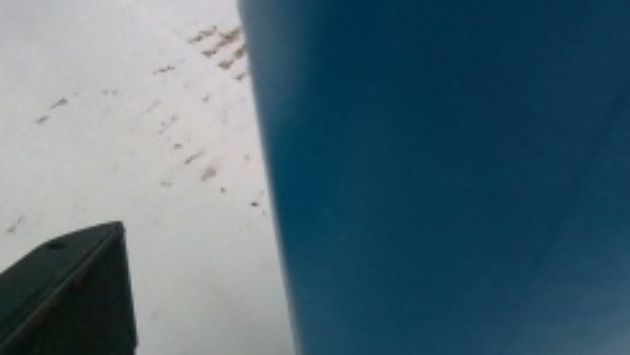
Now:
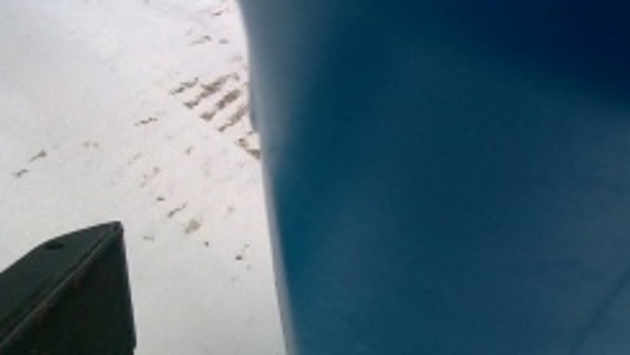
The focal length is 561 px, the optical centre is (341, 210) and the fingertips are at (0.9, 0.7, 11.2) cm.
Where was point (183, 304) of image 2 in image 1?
[201, 247]
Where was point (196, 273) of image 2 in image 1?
[213, 218]
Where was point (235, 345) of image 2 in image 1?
[249, 291]
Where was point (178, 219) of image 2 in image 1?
[196, 166]
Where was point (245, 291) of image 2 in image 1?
[260, 237]
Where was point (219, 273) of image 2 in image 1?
[235, 219]
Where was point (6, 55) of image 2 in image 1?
[26, 4]
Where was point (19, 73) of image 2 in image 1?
[39, 22]
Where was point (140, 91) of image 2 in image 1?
[158, 40]
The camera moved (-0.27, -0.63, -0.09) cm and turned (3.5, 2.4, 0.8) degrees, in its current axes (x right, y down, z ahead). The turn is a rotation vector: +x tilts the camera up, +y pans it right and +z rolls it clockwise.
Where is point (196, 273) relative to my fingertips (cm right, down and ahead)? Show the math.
Same point in image 1: (213, 218)
Lens distortion: small
With the camera's turn undone = (213, 218) rotated by (-3.5, -2.4, -0.8) degrees = (188, 255)
Disparity in y = 255 − 273 = -18 px
Pixels from centre = 255 − 210 = 45 px
Depth = (focal length × move down − pixels from centre × move ahead) / disparity = (561 × (-0.63) − 45 × (-0.09)) / (-18) = (-353.43 − (-4.05)) / (-18) = -349.38 / (-18) = 19.4 cm
Right of the camera = (x − centre x) × depth / focal length = (196 − 341) × 19.4 / 561 = -5.0 cm
Down from the camera = (y − centre y) × depth / focal length = (273 − 210) × 19.4 / 561 = 2.2 cm
From the fingertips = (right, down, depth) − fingertips = (-5.0, 2.2, 19.4) − (0.9, 0.7, 11.2) = (-5.9, 1.5, 8.2) cm
Between the fingers? no
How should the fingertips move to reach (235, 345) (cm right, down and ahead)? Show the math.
Same point in image 1: (249, 291)
Lens distortion: small, but there's too little parallax to triangulate reliably
Depth ≈ 17.4 cm
Right of the camera = (x − centre x) × depth / focal length = (235 − 341) × 17.4 / 561 = -3.3 cm
Down from the camera = (y − centre y) × depth / focal length = (345 − 210) × 17.4 / 561 = 4.2 cm
From the fingertips = (right, down, depth) − fingertips = (-3.3, 4.2, 17.4) − (0.9, 0.7, 11.2) = (-4.2, 3.5, 6.2) cm
Between the fingers? no
